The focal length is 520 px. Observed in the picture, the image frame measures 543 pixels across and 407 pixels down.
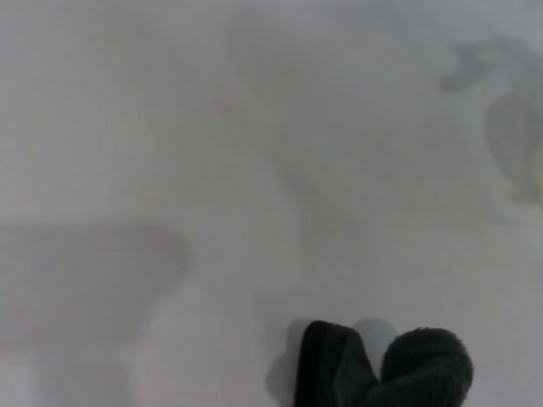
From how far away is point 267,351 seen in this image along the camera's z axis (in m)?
0.22

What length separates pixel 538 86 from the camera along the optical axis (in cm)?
32.2

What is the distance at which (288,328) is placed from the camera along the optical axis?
227 millimetres

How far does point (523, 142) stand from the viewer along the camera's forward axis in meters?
0.30

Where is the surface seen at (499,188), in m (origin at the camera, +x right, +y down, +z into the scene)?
(0.128, -0.009, 0.286)

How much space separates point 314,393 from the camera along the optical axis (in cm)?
20.1

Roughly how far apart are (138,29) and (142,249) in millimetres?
112

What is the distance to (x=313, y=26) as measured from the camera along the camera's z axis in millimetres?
288

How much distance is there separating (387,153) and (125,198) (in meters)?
0.14

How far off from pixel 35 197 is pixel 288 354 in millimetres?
125

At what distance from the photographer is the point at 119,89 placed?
0.24 metres

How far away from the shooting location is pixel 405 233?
260 mm

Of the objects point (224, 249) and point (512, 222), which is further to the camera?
point (512, 222)

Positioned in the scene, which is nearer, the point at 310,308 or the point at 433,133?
the point at 310,308

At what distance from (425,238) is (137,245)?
0.14 m

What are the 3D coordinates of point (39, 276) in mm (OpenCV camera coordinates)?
(-89, 28, 206)
